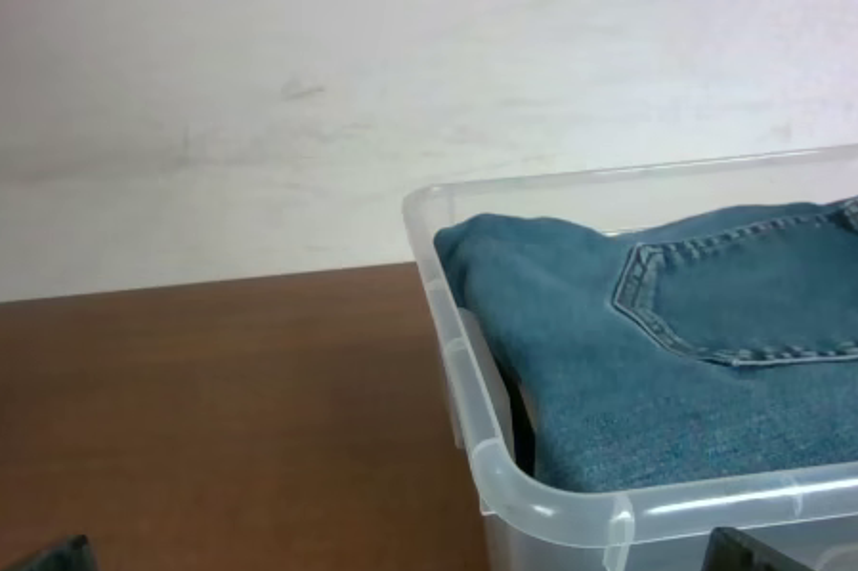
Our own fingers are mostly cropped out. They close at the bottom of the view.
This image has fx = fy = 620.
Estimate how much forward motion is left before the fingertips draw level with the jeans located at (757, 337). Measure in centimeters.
15.5 centimeters
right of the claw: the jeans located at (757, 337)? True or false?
true
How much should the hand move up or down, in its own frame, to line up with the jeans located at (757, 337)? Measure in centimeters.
down: 3.4 centimeters
